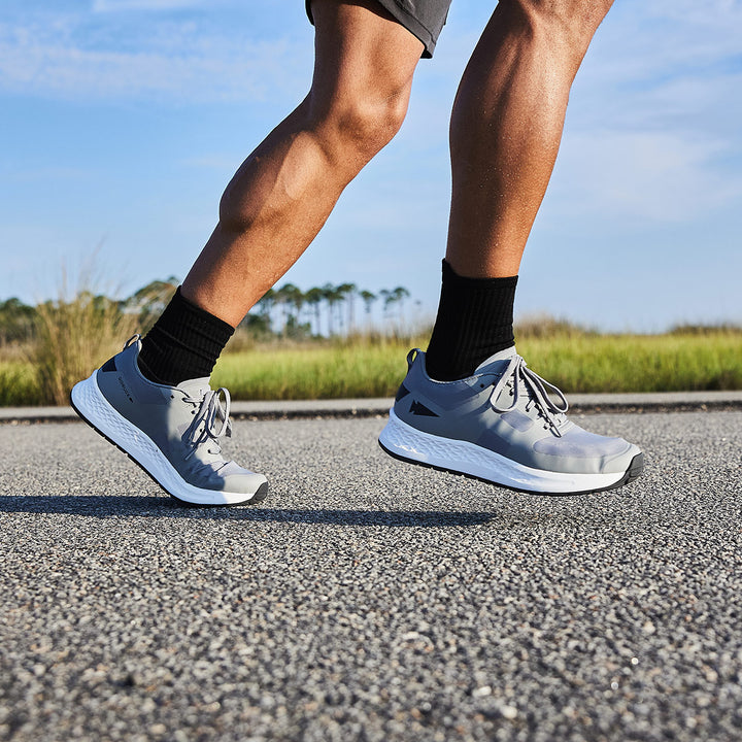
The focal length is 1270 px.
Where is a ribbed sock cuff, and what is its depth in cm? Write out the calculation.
Location: (470, 324)
Endpoints: (439, 380), (494, 278)
Apparent span = √((494 − 439)² + (380 − 278)²) = 116 px
Actual span ≈ 13.2 cm
Depth = focal length × actual span / apparent span = 1270 × 13.2 / 116 = 144.5 cm
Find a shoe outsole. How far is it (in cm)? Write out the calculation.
Location: (494, 463)
Endpoints: (378, 440), (636, 477)
Apparent span = √((636 − 378)² + (477 − 440)²) = 261 px
Actual span ≈ 29.1 cm
Depth = focal length × actual span / apparent span = 1270 × 29.1 / 261 = 141.6 cm
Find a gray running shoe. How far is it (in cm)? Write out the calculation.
Location: (503, 430)
Endpoints: (396, 401), (641, 469)
Apparent span = √((641 − 396)² + (469 − 401)²) = 254 px
Actual span ≈ 28.7 cm
Depth = focal length × actual span / apparent span = 1270 × 28.7 / 254 = 143.5 cm
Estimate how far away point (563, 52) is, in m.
1.406
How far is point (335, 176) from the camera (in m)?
1.465
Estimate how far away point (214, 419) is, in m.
1.565
